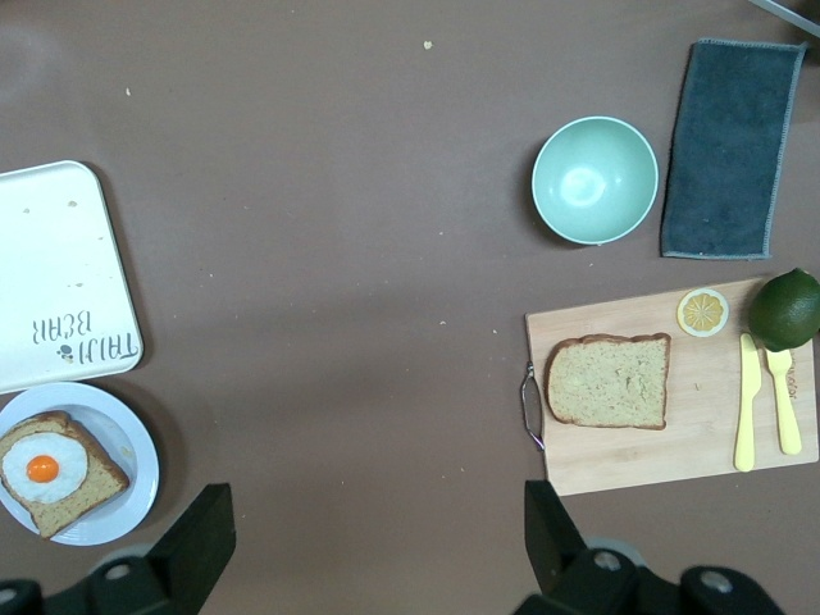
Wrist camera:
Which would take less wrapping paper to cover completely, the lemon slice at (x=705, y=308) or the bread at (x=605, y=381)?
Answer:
the lemon slice
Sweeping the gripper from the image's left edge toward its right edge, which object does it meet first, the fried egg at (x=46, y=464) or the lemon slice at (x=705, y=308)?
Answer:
the fried egg
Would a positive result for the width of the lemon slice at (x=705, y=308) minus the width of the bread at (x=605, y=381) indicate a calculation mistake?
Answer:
yes
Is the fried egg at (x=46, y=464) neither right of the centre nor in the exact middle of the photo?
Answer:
yes
